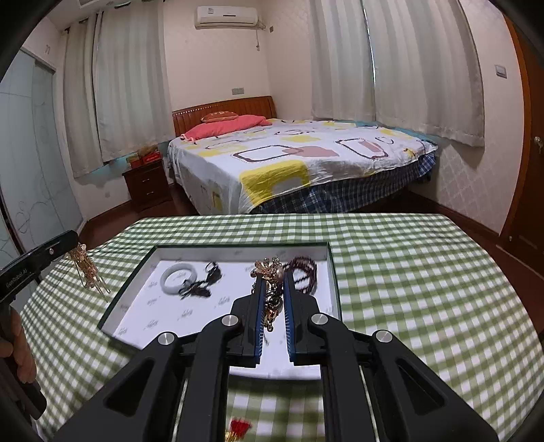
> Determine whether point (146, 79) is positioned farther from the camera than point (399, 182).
yes
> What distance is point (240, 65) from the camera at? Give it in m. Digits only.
2.15
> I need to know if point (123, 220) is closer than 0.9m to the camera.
no
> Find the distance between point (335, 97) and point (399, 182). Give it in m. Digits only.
1.15
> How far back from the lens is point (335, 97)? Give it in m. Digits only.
1.60
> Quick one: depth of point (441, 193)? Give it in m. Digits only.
1.21
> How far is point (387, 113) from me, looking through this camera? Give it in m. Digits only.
1.30
